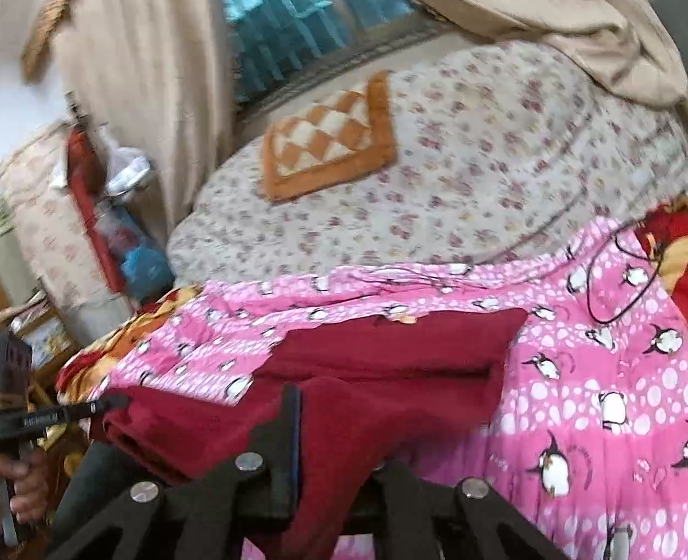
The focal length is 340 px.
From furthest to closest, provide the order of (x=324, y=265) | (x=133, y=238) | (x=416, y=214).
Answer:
(x=133, y=238)
(x=324, y=265)
(x=416, y=214)

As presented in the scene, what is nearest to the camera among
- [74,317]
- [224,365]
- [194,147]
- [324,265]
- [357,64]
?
[224,365]

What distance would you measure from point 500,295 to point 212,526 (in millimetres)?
600

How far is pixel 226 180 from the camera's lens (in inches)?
40.02

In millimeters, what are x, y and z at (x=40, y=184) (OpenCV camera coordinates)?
(-1662, -599, 1244)

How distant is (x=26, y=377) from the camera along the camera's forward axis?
0.21m

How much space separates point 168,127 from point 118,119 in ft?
1.74

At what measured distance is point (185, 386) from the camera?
1.912 ft

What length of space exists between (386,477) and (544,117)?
76.3cm

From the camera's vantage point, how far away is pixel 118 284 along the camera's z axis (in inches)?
47.03

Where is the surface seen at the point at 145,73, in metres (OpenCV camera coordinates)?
(-0.805, -0.919, 1.058)

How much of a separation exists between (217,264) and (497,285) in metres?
0.85

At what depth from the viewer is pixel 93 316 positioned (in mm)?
1498

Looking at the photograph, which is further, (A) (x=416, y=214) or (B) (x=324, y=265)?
(B) (x=324, y=265)

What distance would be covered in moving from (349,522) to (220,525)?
3.2 cm

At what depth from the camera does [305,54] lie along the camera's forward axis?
1191 millimetres

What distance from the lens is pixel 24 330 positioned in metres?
1.11

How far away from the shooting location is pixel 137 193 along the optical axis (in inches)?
52.85

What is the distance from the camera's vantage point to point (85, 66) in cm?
115.9

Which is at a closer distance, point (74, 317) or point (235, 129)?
point (235, 129)

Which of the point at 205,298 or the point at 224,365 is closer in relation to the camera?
the point at 224,365

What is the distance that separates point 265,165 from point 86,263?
129.5cm

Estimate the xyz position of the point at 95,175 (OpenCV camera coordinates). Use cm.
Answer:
(-115.4, -53.2, 122.0)
